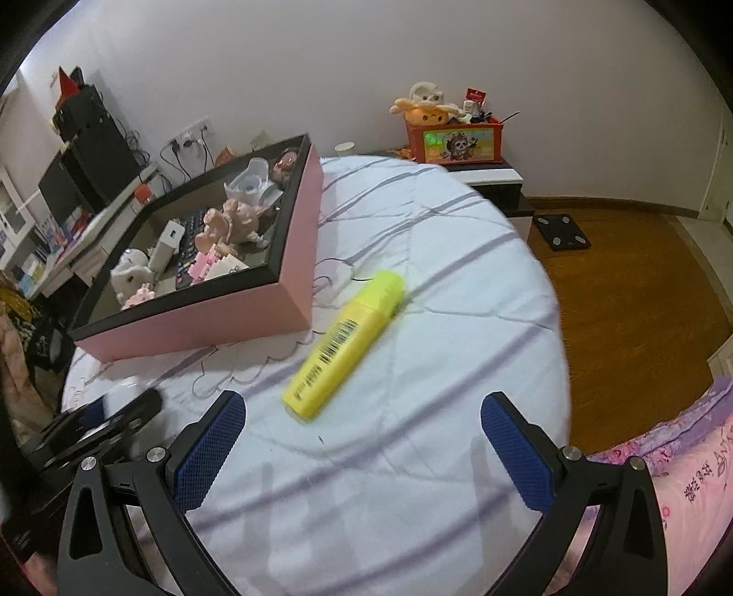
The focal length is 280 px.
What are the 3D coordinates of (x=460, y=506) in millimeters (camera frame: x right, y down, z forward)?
(46, 89, 102)

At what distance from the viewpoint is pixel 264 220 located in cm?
26.4

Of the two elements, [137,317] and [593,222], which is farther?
[593,222]

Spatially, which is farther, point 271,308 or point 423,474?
point 271,308

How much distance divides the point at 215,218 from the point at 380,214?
13.9cm

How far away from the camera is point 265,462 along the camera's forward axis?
0.135 m

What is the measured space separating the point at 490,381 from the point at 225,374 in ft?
0.550

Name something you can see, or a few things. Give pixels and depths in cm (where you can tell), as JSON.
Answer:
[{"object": "black scale", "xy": [561, 232], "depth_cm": 106.7}, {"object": "wooden floor", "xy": [619, 284]}, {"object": "orange crate", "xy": [458, 142], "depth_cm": 77.9}, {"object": "highlighter", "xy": [348, 335], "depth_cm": 15.7}]

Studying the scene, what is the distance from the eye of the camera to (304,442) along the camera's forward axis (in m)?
0.138

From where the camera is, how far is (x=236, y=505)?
121 millimetres

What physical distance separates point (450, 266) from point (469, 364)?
0.240ft

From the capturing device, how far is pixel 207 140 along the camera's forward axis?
0.916 metres

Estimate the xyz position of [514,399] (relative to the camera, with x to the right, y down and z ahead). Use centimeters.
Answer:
(7.9, 4.4, 12.6)

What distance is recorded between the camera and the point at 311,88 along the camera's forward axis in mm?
800

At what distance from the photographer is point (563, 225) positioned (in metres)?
1.088

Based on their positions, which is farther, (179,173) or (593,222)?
(593,222)

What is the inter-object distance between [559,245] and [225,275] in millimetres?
1348

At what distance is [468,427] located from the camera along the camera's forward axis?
12.4 centimetres
